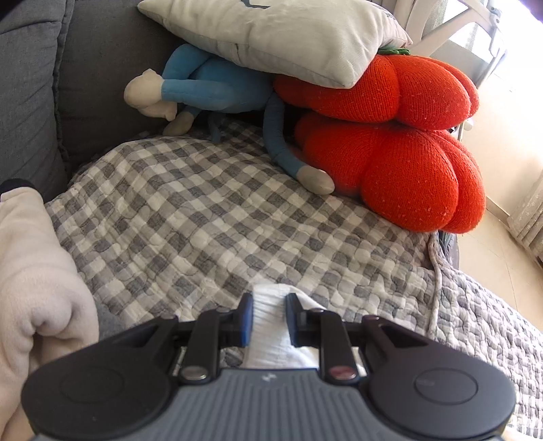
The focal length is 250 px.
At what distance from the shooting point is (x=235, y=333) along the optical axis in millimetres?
94

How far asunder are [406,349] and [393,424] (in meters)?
0.031

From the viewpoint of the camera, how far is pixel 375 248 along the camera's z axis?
0.277 m

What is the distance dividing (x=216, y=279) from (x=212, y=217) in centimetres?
7.2

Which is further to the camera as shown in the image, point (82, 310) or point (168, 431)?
point (82, 310)

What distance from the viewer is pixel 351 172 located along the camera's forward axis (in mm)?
310

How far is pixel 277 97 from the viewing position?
0.386 meters

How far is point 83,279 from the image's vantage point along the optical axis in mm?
191

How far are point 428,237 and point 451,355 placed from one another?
14.01 inches

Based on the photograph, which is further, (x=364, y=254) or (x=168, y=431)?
(x=364, y=254)

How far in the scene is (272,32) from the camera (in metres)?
0.218

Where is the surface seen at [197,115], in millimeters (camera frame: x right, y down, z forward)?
(-124, -215, 394)

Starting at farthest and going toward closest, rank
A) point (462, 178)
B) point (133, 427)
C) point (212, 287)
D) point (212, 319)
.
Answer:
point (462, 178), point (212, 287), point (212, 319), point (133, 427)

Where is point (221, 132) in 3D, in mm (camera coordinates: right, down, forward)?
(-84, -190, 421)

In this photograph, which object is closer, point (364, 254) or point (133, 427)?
point (133, 427)

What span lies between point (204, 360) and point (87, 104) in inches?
15.29

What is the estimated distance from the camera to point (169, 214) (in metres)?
0.243

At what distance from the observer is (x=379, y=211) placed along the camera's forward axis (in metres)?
0.308

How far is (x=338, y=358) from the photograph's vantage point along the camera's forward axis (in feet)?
0.220

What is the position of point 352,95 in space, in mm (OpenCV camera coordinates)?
(104, -177, 264)

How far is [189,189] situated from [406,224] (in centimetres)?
27.5

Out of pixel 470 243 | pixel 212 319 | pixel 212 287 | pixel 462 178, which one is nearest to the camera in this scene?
pixel 212 319

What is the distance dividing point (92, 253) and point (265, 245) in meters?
0.181
